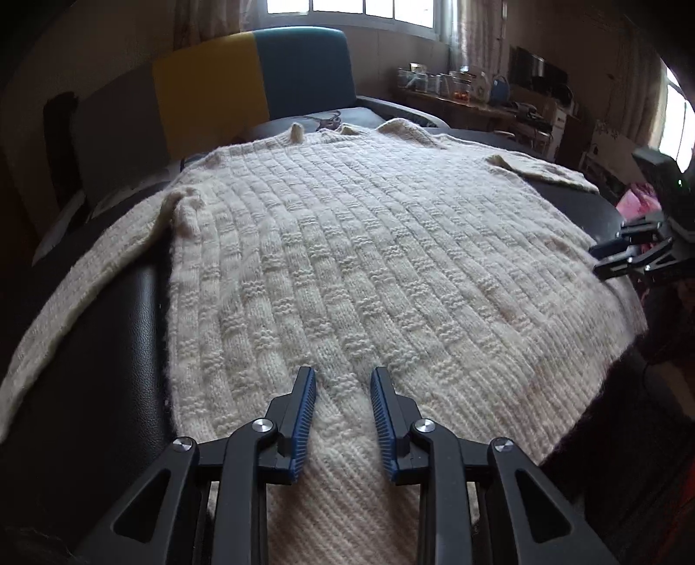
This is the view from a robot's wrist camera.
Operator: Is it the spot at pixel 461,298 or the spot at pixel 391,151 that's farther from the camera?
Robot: the spot at pixel 391,151
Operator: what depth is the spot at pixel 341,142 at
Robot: roughly 13.8 inches
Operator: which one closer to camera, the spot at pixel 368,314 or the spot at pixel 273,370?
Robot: the spot at pixel 273,370
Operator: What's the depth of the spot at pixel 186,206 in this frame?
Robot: roughly 8.1 inches
